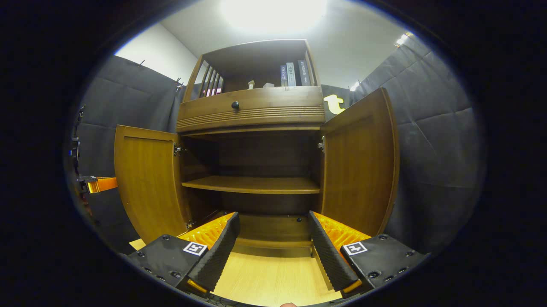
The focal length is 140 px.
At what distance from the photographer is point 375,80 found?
0.707 metres

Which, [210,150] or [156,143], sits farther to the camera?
[210,150]

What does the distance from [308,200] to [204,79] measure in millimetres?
993

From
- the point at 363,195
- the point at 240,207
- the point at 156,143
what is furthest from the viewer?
the point at 240,207

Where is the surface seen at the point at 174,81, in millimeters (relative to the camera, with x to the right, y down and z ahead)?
(-1063, -903, 949)

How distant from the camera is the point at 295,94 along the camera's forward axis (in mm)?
411

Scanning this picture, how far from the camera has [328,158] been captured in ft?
1.190

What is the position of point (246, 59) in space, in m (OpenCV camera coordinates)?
(-0.167, -0.658, 0.613)

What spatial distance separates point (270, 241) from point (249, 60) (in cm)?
107.3

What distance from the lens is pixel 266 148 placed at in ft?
2.364

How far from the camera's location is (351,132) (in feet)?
0.733

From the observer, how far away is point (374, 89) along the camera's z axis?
763 mm

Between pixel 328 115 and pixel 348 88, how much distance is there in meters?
0.673

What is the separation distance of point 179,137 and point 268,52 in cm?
68.0

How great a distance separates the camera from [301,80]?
54.6 cm

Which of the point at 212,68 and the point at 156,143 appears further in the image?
the point at 212,68

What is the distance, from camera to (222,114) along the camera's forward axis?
430mm

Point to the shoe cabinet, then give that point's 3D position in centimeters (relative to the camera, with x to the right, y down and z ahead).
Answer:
(252,110), at (-7.1, -16.9, 41.9)

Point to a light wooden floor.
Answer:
(273, 277)
